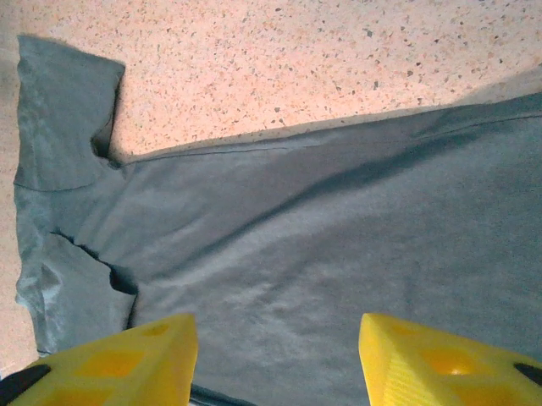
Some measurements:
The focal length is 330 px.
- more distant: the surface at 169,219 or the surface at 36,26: surface at 36,26
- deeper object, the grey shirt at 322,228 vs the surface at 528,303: grey shirt at 322,228
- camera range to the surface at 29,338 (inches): 20
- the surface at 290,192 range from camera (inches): 10
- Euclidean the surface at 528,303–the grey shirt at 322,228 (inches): 5
